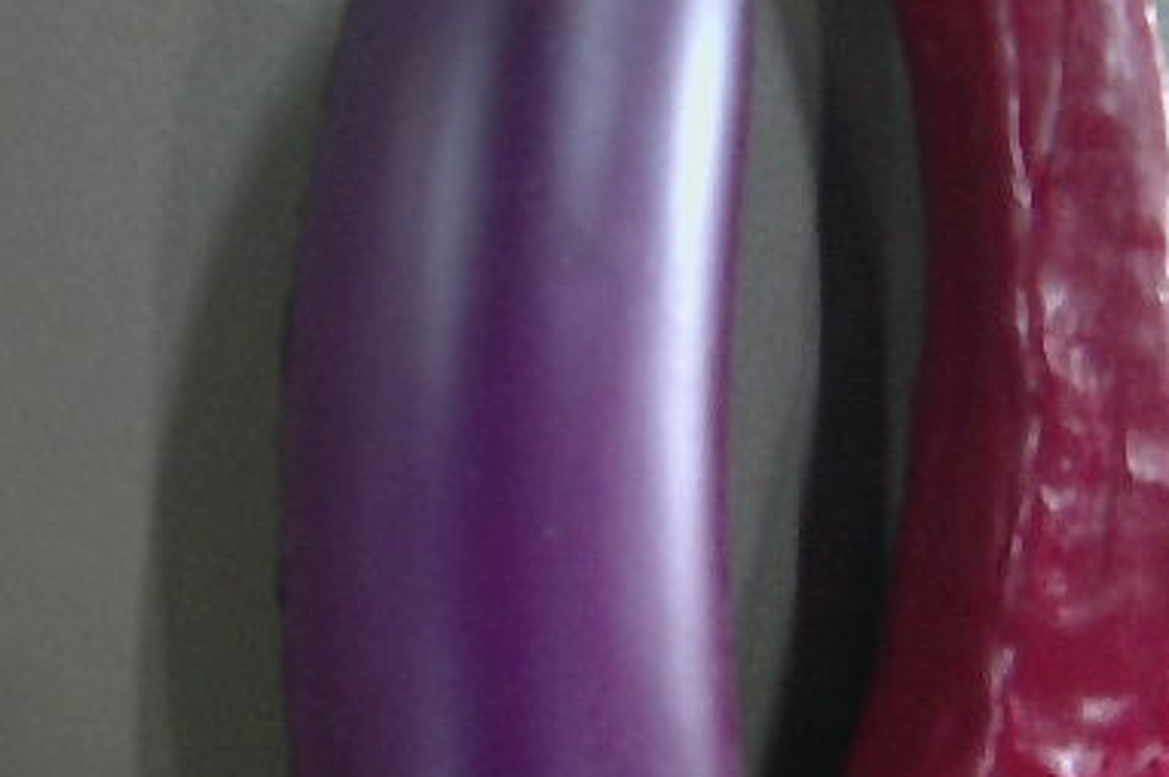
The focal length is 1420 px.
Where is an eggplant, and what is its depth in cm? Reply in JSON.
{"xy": [515, 760], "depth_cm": 12.3}
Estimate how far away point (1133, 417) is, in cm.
15.3
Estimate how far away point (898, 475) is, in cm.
17.5
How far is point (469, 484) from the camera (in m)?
0.13
